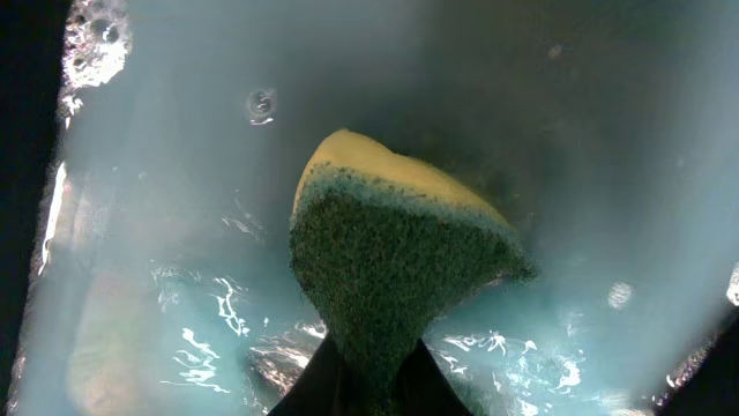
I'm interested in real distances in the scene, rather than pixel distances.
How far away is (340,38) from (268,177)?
36 millimetres

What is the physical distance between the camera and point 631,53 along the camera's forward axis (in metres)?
0.080

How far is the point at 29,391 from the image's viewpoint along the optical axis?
0.111 m

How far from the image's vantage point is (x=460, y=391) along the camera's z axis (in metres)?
0.107

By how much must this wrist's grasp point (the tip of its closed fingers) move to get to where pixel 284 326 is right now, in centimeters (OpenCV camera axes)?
(-2.3, -0.2, 0.7)

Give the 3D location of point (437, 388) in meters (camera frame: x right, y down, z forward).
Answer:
(0.011, 0.029, 0.061)

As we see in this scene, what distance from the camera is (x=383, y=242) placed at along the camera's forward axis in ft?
0.246

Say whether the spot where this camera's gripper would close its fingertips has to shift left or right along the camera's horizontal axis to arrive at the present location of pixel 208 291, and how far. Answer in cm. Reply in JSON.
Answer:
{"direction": "left", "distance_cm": 4.3}

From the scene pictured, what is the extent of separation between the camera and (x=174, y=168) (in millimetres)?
90

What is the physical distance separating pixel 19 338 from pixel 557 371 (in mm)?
152

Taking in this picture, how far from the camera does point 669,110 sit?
0.084 m

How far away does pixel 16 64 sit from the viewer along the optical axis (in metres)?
0.073

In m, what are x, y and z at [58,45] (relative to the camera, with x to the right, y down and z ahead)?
(-0.067, -0.035, 0.079)

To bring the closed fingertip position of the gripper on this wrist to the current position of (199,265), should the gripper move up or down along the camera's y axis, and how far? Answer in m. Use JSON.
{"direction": "up", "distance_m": 0.019}

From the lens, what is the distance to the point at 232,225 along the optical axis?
94mm

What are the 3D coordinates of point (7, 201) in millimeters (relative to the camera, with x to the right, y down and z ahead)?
(-83, -2, 84)

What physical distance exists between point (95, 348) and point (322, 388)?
84 millimetres

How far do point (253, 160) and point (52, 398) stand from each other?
99 mm

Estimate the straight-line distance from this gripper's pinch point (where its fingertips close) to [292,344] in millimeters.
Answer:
23

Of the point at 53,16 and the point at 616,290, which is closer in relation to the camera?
the point at 53,16

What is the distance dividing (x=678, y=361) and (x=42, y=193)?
0.173m

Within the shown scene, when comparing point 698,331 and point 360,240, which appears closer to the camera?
point 360,240

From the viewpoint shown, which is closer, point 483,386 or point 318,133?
point 318,133

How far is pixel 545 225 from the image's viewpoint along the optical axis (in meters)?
0.093
